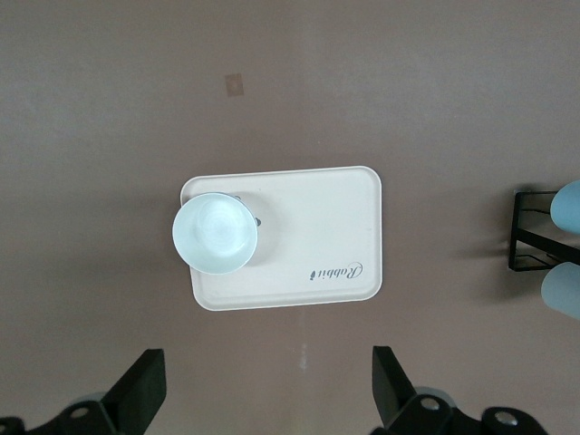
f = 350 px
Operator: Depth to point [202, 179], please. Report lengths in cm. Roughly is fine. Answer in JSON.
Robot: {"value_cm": 53}
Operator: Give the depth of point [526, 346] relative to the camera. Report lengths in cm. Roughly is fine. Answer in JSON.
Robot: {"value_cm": 62}
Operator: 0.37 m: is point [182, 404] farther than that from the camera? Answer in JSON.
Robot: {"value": true}
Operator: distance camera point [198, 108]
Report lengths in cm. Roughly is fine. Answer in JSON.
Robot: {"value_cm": 51}
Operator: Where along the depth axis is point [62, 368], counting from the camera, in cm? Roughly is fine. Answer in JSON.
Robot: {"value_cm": 60}
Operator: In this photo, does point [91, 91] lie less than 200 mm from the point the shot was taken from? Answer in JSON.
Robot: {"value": false}
